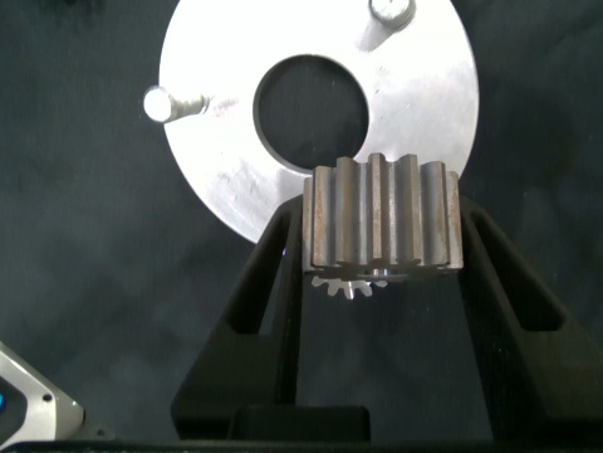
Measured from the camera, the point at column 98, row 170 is 22.0 centimetres away.
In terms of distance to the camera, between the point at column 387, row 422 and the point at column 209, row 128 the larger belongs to the point at column 387, row 422.
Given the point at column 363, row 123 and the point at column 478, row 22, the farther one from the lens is the point at column 363, row 123.
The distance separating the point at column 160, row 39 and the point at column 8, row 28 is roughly 7.5 centimetres.
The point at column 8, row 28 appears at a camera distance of 20.0 centimetres.
